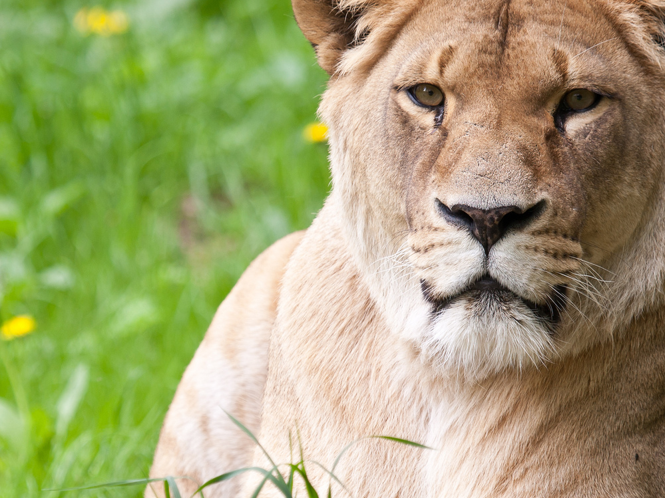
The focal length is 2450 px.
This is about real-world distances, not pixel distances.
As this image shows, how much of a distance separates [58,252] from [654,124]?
588 cm

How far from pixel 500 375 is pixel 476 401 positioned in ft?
0.33

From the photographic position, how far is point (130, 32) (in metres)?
13.1

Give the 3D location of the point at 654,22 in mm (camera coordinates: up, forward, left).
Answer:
(514, 5583, -730)

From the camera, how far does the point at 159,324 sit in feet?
32.2

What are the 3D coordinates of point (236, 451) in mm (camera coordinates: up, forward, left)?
(-583, 7045, 276)

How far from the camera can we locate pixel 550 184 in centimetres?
502

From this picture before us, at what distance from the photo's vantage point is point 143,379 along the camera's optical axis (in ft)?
29.8

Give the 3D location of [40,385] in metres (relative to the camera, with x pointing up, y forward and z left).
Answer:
(-0.52, 9.18, 1.10)

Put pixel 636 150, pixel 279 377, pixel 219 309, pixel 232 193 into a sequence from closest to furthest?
pixel 636 150
pixel 279 377
pixel 219 309
pixel 232 193

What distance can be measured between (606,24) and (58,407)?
11.7ft

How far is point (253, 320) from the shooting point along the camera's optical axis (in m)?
7.29

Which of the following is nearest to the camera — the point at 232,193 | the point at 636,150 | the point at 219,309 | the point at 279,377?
the point at 636,150

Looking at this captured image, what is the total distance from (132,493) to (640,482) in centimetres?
261

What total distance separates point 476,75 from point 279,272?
7.03 feet

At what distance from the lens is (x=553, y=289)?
5.17 meters

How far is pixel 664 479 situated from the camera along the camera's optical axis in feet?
18.3

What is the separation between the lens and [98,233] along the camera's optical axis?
36.4ft

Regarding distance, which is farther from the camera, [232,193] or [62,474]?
[232,193]

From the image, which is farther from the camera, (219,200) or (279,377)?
(219,200)

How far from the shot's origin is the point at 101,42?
13.2 metres

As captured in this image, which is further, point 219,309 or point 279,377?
point 219,309

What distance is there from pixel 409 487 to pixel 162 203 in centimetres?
587
